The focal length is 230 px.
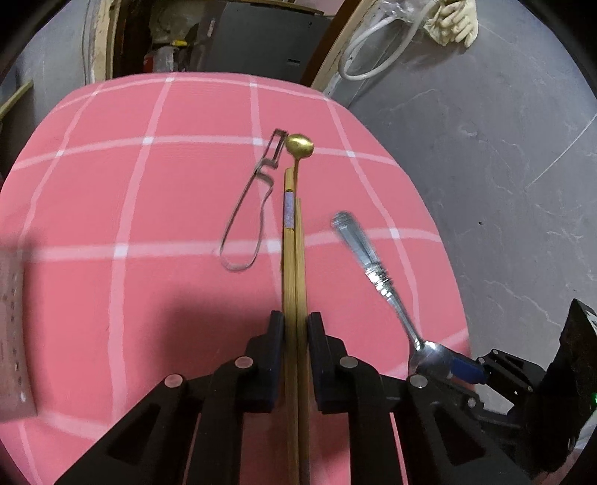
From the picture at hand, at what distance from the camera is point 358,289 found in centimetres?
15.2

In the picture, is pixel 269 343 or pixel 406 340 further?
pixel 406 340

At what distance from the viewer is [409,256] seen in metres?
0.179

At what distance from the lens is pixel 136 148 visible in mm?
142

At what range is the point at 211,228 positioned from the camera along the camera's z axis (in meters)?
0.143

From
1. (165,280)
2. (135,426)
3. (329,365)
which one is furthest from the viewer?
(165,280)

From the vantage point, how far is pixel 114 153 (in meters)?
0.133

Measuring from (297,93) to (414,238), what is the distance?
228mm

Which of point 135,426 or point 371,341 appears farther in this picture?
point 371,341

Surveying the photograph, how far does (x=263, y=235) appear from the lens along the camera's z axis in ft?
0.508

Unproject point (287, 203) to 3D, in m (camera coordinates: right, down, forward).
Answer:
(-0.006, -0.041, 0.167)

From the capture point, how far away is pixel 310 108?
237mm

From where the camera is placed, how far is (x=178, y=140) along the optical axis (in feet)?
0.526

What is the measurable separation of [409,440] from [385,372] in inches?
3.76

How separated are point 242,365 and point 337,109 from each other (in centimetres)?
30.8

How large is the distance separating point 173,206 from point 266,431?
0.495 ft

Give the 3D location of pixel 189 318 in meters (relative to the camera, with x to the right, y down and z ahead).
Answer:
(-0.058, 0.032, 0.113)

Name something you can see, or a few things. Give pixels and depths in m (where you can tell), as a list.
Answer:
- small gold spoon (299, 146): 0.199 m
- metal peeler (244, 220): 0.154 m
- pink checked tablecloth (149, 186): 0.136 m
- dark cabinet (261, 33)
